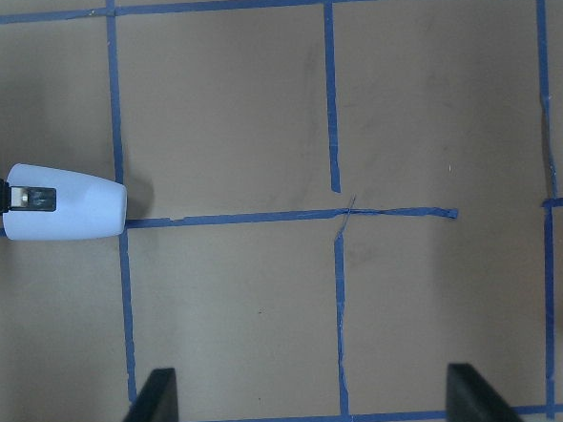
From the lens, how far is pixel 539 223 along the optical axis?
0.502 meters

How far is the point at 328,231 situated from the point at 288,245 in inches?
1.89

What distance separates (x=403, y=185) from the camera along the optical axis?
0.500 m

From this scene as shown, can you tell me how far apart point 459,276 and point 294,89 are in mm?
281

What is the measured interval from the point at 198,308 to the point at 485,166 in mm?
360

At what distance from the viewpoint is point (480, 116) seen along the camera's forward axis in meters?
0.499

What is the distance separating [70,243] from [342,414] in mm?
367

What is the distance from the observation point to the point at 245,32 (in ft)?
1.622

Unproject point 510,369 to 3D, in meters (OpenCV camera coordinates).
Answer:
(0.262, 0.181, 0.506)

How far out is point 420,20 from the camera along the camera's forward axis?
0.495 m

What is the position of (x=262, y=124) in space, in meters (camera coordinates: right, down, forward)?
(-0.021, -0.097, 0.498)

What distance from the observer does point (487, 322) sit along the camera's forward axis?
1.655 feet

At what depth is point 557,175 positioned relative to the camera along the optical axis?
50.0 centimetres

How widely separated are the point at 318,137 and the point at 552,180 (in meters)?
0.267

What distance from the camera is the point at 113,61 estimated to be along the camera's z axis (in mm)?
495

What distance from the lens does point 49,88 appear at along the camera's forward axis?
1.625 feet

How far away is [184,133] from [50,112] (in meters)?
0.154

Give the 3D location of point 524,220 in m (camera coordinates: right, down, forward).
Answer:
(0.273, 0.010, 0.502)
